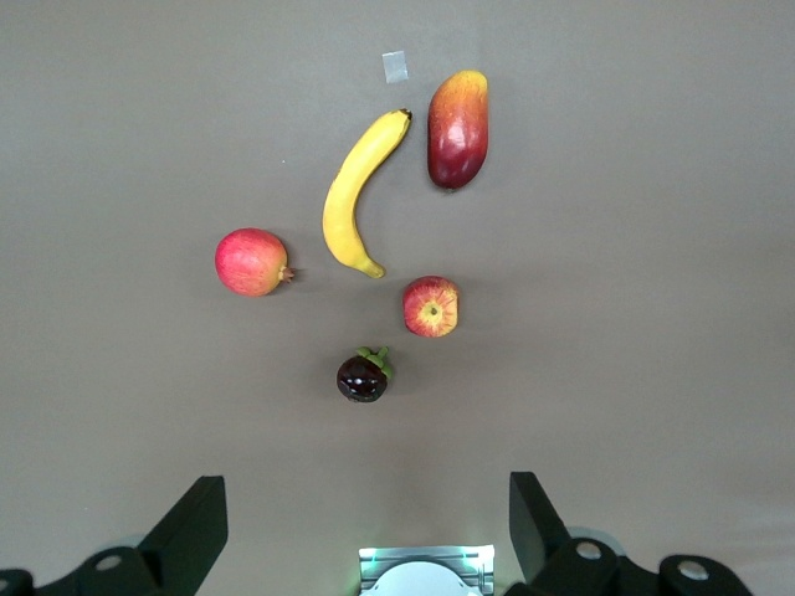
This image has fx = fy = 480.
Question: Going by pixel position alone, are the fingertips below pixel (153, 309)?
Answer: yes

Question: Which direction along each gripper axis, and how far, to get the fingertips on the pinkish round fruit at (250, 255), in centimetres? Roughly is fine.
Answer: 15 left, then 8 up, then 36 forward

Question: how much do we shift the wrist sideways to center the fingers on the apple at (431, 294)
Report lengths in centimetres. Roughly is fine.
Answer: 4 right

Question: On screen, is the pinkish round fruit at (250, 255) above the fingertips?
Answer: yes

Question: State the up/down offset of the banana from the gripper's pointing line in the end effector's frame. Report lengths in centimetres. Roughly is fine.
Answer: 21 up

